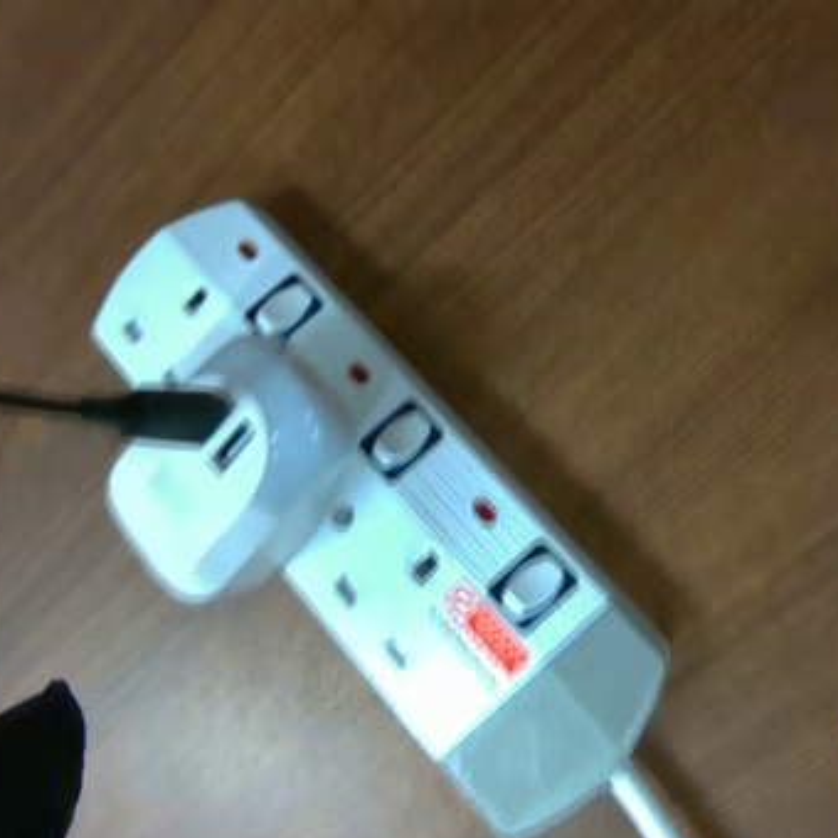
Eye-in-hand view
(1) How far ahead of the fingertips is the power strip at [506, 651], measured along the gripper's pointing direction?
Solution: Roughly 9.7cm.
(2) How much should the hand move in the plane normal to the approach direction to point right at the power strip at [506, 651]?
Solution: Right by 1.0cm, then down by 6.7cm.
